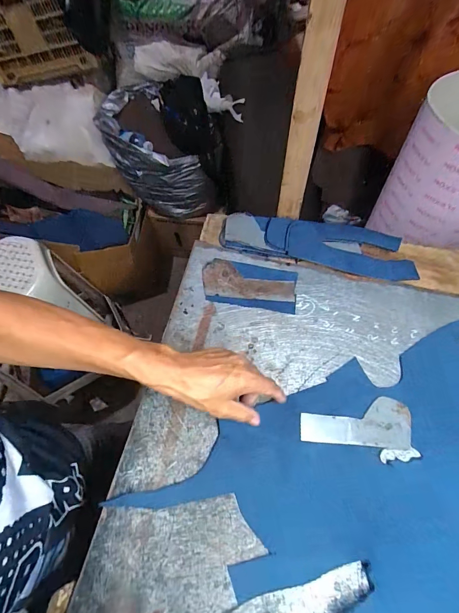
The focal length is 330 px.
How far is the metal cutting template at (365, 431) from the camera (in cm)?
42.5
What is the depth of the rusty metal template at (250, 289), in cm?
51.5
